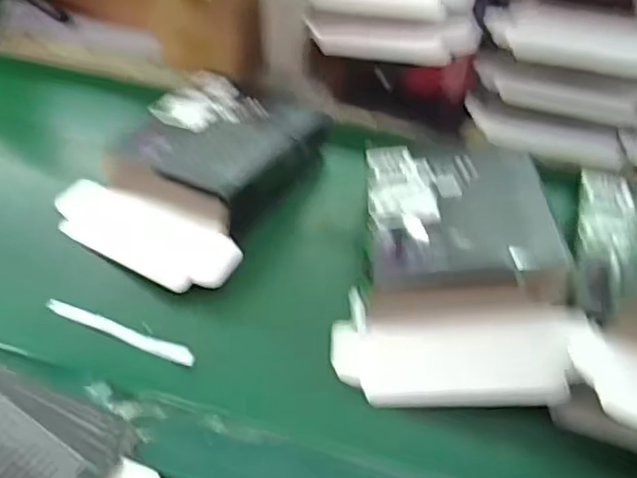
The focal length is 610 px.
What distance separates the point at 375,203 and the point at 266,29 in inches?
11.42

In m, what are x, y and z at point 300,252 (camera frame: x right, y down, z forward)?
(-0.017, 0.013, 0.586)

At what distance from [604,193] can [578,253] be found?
76 millimetres

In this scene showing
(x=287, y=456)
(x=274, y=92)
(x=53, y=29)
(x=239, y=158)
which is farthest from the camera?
(x=53, y=29)

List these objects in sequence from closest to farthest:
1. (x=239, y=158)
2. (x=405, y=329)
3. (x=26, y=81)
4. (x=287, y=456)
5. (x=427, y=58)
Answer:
1. (x=287, y=456)
2. (x=405, y=329)
3. (x=239, y=158)
4. (x=427, y=58)
5. (x=26, y=81)

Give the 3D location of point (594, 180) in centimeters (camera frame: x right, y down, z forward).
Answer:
(26.9, -5.7, 59.4)

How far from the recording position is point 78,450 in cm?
40.8

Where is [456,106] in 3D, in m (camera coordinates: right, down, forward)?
(0.171, -0.164, 0.757)

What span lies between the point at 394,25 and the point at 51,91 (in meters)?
0.62

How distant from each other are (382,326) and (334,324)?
41mm

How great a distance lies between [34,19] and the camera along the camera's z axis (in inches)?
35.57

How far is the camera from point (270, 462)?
0.46 m

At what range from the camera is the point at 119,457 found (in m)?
0.42

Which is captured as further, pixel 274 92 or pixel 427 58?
pixel 274 92

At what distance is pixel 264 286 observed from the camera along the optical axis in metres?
0.56

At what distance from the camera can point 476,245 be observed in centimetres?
52.0

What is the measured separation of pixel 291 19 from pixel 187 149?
9.47 inches

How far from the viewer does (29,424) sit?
1.365 feet

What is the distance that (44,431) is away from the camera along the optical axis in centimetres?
41.4

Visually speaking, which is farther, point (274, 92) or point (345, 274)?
point (274, 92)

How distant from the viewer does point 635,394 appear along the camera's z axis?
46.2 centimetres

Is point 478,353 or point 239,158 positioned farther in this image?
point 239,158

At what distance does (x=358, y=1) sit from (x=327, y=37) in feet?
0.18
